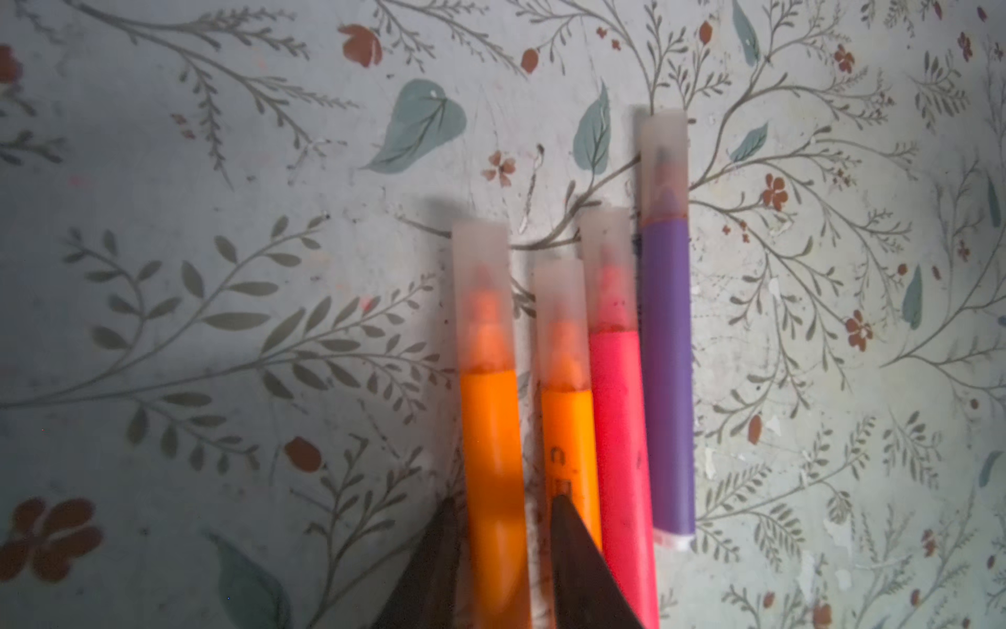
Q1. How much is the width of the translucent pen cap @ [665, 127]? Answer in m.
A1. I'd put it at 0.015 metres.

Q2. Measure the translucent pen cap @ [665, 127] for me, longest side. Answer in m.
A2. I'd say 0.037 metres.

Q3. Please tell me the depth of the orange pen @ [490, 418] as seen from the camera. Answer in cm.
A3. Looks like 9.0 centimetres.

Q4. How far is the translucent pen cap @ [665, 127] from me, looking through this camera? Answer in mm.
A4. Close to 122 millimetres.

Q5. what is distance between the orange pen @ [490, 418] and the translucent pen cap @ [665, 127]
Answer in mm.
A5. Looks like 108 millimetres.

